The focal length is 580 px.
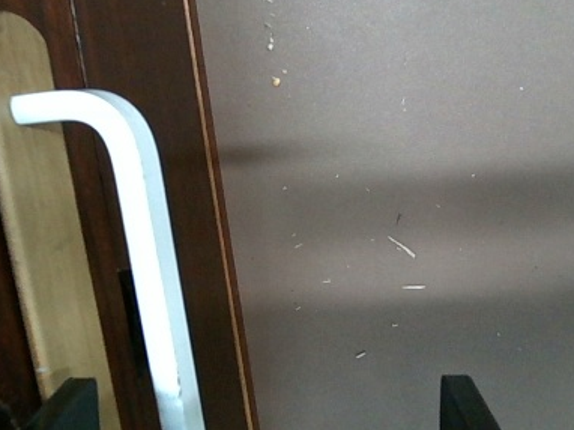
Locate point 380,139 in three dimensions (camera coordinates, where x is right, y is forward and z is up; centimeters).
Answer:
(4.7, 28.6, 3.8)

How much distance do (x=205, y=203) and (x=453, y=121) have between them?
127mm

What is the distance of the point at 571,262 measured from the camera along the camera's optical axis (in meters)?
0.28

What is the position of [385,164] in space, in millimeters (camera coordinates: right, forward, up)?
(49, 289, 25)

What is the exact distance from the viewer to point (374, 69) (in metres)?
0.28

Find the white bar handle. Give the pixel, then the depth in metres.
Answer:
(145, 248), 0.147 metres

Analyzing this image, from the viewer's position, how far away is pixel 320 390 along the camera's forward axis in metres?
0.33

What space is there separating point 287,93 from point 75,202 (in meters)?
0.15

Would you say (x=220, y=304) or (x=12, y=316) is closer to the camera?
(x=12, y=316)

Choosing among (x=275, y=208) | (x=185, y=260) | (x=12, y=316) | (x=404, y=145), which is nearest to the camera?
(x=12, y=316)

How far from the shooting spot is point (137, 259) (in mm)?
148

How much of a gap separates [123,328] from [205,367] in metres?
0.10

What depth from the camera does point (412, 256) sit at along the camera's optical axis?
0.30 m

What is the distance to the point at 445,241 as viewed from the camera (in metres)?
0.29

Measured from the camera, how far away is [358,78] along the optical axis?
0.28 metres

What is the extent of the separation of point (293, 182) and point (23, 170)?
0.561ft

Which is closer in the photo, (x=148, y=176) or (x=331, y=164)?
(x=148, y=176)

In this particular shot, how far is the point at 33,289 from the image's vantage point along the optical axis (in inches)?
5.67
